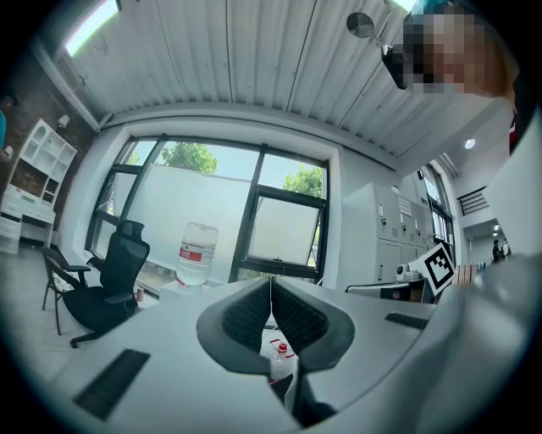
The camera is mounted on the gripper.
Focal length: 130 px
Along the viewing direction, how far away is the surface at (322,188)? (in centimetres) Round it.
182 centimetres

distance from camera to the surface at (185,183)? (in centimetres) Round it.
160 centimetres

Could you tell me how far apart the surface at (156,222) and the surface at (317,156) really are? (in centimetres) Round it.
256 centimetres

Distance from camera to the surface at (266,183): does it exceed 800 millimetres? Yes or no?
Yes

